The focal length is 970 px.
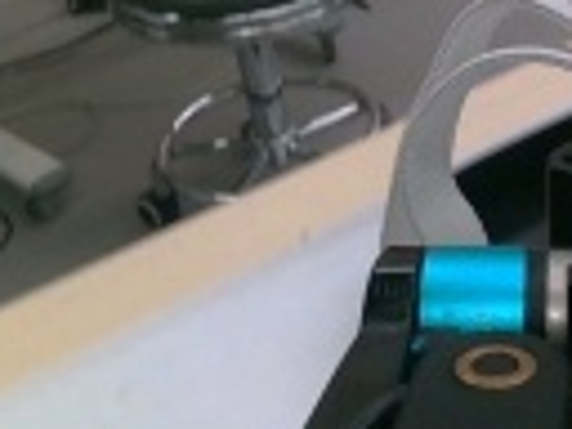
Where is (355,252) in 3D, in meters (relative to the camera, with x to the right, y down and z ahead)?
(0.031, 0.016, 0.418)

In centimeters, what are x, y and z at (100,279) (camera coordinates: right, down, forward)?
(-7.6, 2.8, 46.3)

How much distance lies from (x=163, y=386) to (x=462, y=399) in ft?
1.062

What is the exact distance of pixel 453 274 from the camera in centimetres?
8.7

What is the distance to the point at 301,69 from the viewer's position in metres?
1.849

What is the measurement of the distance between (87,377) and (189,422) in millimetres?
50

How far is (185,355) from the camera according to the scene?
393 mm

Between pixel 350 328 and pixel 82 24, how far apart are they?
1.883m

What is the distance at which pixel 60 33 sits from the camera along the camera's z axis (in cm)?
215.6

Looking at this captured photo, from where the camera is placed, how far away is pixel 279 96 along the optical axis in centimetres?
142.5

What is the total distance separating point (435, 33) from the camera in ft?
6.253

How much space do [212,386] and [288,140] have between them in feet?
3.609

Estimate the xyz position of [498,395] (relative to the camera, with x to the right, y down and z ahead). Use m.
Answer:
(0.015, 0.013, 0.068)

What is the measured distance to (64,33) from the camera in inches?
84.75

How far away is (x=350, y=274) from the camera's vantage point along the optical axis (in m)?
0.409

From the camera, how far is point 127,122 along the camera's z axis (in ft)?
5.937

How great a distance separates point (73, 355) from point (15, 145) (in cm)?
130.5
